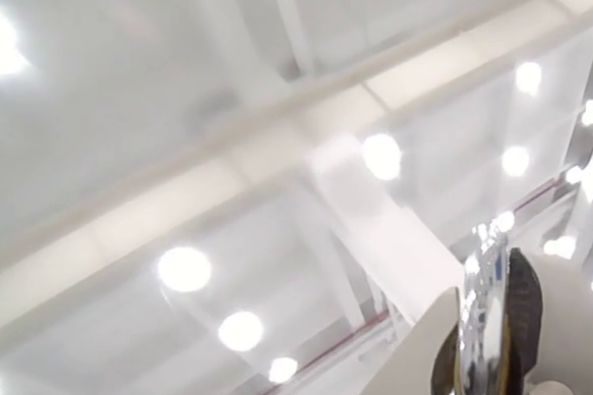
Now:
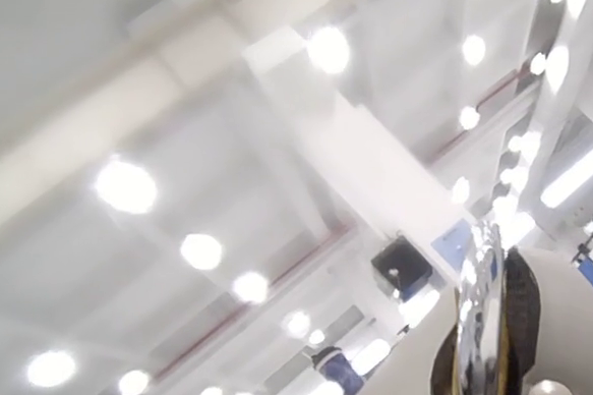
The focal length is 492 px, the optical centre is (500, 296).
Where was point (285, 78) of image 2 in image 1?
[340, 179]
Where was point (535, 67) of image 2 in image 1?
[571, 178]
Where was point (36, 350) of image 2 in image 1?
out of view
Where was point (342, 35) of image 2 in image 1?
[395, 143]
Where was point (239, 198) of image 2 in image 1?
[284, 284]
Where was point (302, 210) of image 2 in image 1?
[342, 298]
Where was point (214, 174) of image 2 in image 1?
[263, 260]
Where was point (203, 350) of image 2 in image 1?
out of view
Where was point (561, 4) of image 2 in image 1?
out of view
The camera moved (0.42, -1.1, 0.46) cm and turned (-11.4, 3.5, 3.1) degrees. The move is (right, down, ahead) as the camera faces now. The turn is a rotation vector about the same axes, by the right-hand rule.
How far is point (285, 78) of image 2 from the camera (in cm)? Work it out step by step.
Match in image 1: (340, 179)
Lens distortion: small
Without the rotation = (340, 179) rotated by (11.4, -3.5, -3.1) degrees = (284, 76)
Disparity in y = 76 - 78 = -2 px, too small to triangulate
Depth ≈ 381.4 cm
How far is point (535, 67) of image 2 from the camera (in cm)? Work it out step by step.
Match in image 1: (571, 178)
Lens distortion: small
Without the rotation = (571, 178) rotated by (11.4, -3.5, -3.1) degrees = (535, 66)
Disparity in y = 66 - 67 = -1 px, too small to triangulate
Depth ≈ 654.6 cm
